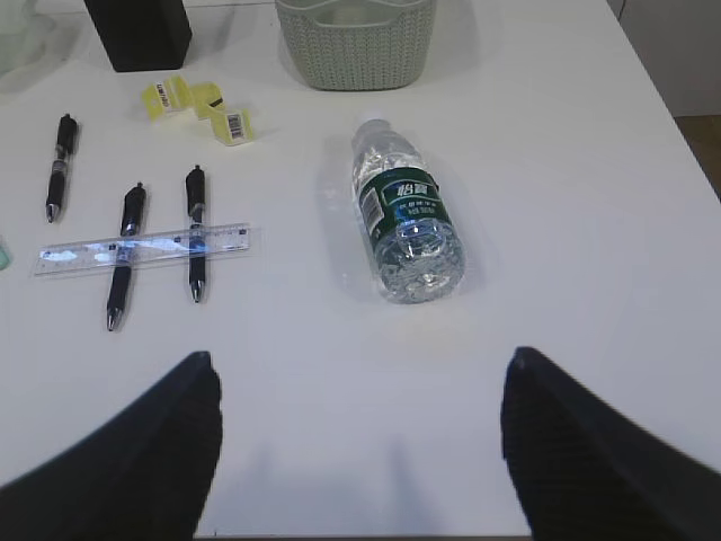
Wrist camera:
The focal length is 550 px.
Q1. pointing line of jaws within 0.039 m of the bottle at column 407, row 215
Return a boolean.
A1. false

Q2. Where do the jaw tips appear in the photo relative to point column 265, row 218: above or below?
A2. below

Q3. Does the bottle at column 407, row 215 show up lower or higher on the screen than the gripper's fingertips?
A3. higher

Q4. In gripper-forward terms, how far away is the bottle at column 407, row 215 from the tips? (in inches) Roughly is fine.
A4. approximately 10 in

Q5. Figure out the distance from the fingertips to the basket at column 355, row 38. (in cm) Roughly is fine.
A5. approximately 43 cm

